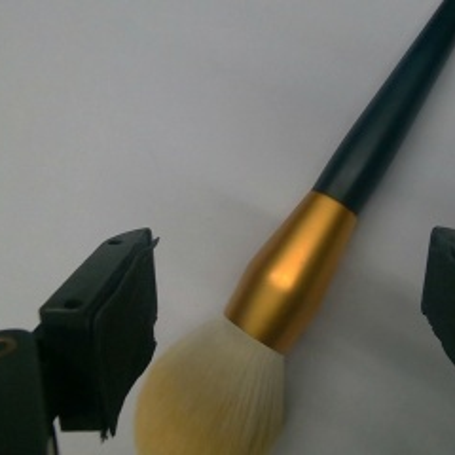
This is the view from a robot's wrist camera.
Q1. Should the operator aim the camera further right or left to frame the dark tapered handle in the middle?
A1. right

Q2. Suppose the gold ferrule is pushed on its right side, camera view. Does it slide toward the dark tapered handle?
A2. no

